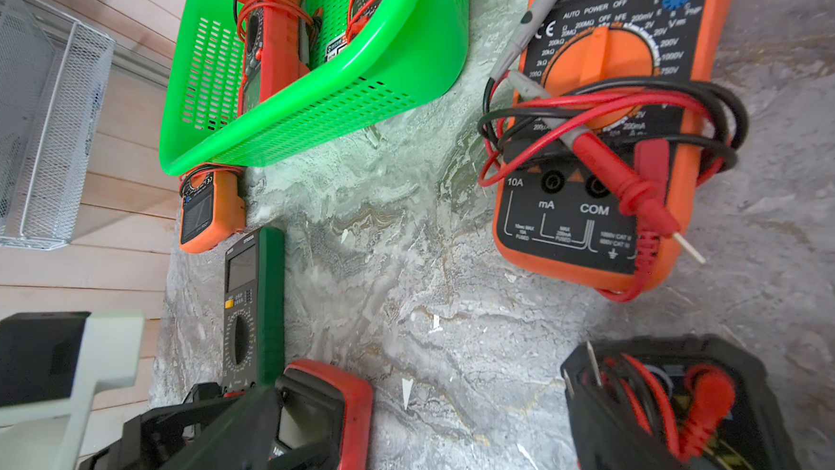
Prompt: Sweeping your gaze down the frame from its upper edge, which would you notice first, the orange meter at (611, 131) or the black meter at (680, 417)?
Response: the orange meter

Prompt: If objects in the photo were listed from top to bottom, which of the black meter at (680, 417) or the orange meter at (611, 131) would come later?
Response: the black meter

